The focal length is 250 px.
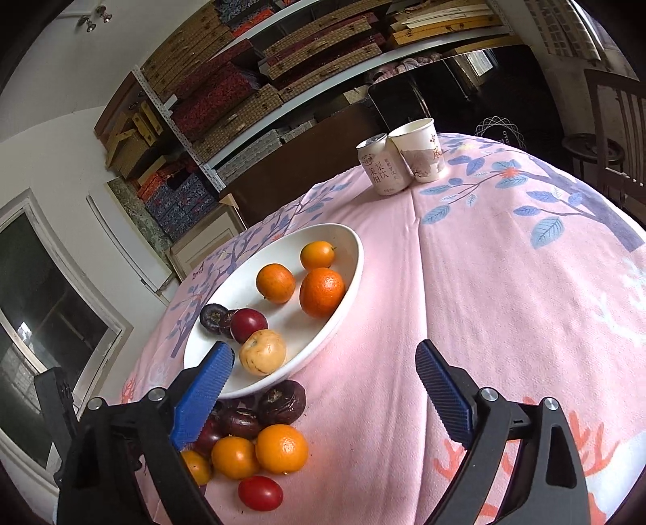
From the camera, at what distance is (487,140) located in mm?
316

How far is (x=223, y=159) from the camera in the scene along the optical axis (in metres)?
1.15

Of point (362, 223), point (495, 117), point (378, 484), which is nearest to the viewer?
point (378, 484)

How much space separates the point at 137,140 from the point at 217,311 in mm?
1568

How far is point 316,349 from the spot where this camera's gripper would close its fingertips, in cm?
4.8

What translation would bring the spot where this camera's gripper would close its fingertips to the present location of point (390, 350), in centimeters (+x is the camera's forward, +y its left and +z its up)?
(4.4, -4.7, -1.9)

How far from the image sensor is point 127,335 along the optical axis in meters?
1.07

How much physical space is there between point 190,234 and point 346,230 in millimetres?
1353

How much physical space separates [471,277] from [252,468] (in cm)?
22.0

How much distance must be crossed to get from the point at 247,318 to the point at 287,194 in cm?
106.2

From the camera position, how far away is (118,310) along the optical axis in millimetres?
1048

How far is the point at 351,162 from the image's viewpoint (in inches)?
42.41

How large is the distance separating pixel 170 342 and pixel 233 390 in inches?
12.14

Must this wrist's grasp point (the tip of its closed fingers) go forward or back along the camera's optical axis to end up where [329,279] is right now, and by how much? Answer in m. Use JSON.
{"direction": "forward", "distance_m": 0.081}

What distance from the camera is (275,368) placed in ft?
0.65

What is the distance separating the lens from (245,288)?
36.7 centimetres

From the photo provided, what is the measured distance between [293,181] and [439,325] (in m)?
1.14

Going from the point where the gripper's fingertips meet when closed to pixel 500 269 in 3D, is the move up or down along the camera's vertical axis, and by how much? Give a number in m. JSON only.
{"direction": "up", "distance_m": 0.041}

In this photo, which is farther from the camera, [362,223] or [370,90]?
[370,90]

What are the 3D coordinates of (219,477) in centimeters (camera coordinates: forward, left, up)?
(15.0, 9.2, -17.7)

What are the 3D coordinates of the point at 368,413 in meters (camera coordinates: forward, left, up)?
(0.144, -0.029, -0.091)

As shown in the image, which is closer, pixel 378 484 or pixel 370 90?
pixel 378 484

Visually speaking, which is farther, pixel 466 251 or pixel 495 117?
pixel 495 117

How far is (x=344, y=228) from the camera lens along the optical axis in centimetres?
28.7

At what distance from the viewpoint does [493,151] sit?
0.27m

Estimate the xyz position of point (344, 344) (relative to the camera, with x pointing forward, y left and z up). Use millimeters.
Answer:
(205, -17, -58)

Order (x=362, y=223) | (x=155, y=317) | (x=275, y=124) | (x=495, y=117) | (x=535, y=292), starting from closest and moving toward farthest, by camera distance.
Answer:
(x=535, y=292) → (x=362, y=223) → (x=495, y=117) → (x=275, y=124) → (x=155, y=317)
